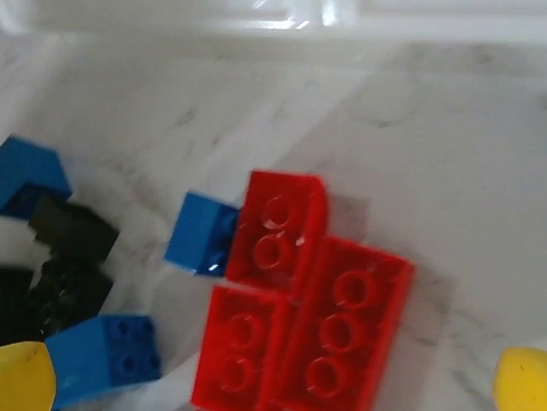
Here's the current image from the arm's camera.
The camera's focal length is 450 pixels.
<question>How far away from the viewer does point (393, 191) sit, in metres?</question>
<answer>0.181</answer>
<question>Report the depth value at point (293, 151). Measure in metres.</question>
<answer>0.206</answer>
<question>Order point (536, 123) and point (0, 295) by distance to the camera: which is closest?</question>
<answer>point (536, 123)</answer>
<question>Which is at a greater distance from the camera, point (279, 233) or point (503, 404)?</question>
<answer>point (279, 233)</answer>
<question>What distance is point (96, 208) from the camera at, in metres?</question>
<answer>0.260</answer>
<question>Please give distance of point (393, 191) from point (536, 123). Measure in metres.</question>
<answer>0.056</answer>
